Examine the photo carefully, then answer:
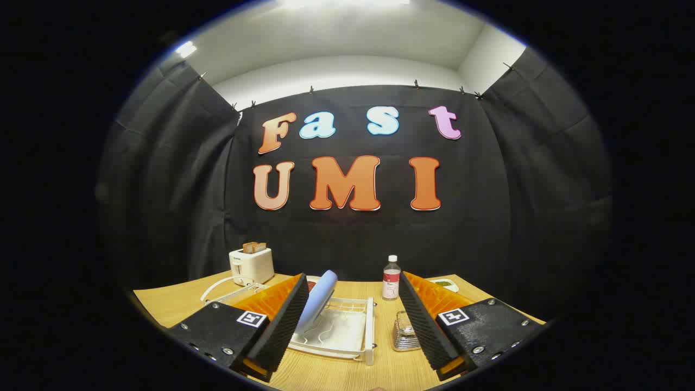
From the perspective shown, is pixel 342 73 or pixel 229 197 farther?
pixel 342 73

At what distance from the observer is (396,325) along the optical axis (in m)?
0.30

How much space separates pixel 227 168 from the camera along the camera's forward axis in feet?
3.19

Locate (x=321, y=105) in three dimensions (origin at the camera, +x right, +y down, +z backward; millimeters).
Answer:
(-204, -722, -982)

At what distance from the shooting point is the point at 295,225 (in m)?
0.87

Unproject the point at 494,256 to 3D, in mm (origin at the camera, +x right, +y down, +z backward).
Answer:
(782, 337, -704)

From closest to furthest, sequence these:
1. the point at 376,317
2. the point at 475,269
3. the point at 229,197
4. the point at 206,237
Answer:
the point at 376,317 → the point at 475,269 → the point at 206,237 → the point at 229,197

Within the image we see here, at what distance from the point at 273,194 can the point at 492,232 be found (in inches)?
48.14

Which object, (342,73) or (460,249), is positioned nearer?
(460,249)

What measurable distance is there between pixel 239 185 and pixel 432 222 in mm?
1122

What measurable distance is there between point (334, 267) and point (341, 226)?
0.793 ft

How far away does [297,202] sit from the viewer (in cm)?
88.5

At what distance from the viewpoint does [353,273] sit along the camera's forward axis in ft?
2.62

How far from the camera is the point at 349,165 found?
881 mm

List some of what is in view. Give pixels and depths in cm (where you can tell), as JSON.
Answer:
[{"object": "pale blue plate", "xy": [319, 302]}, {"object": "red label", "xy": [391, 278], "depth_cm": 51.2}, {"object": "small wire basket", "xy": [405, 332]}, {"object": "white dish rack", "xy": [348, 330], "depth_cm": 32.7}, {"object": "white toaster", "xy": [251, 264], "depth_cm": 53.5}]

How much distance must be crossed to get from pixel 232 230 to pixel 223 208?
0.17 meters

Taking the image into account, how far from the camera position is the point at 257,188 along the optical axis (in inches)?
36.68

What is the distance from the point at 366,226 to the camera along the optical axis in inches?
32.44
